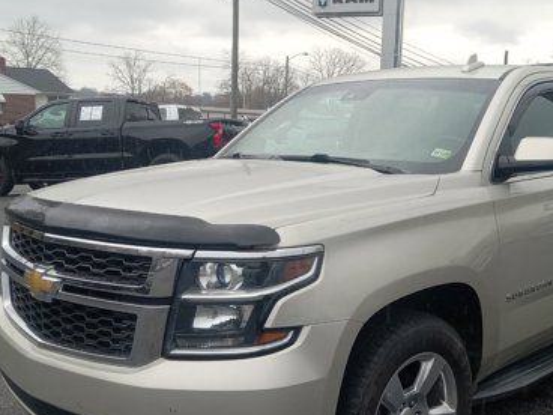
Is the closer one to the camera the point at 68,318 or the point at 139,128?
the point at 68,318

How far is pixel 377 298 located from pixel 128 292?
0.83 metres

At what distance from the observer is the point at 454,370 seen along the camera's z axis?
2.74m

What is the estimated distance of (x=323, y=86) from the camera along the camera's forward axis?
14.1ft

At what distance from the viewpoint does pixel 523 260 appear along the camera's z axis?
3.05 m

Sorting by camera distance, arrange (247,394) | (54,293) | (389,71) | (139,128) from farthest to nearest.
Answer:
1. (139,128)
2. (389,71)
3. (54,293)
4. (247,394)

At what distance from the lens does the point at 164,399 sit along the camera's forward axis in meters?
2.13

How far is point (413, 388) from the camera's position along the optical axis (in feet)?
8.57

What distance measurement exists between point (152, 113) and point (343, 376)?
12721 millimetres

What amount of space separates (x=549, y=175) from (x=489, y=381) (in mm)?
1050

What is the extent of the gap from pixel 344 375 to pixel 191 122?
40.1ft

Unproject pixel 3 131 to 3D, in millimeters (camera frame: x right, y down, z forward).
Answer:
(-5121, -1408, 13540)

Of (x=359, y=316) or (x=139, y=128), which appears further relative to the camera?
(x=139, y=128)

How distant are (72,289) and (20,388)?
549 mm

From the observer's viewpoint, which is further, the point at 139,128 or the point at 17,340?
the point at 139,128

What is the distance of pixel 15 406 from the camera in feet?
12.4

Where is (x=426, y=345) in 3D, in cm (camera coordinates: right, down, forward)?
(57, 52, 255)

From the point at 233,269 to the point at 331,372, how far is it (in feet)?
1.50

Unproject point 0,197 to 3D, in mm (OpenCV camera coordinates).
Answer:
(-5209, -164, 13530)

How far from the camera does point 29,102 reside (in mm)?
65818

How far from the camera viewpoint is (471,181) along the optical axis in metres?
2.93

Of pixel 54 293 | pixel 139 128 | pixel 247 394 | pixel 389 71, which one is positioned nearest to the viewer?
pixel 247 394

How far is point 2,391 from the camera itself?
3989 mm
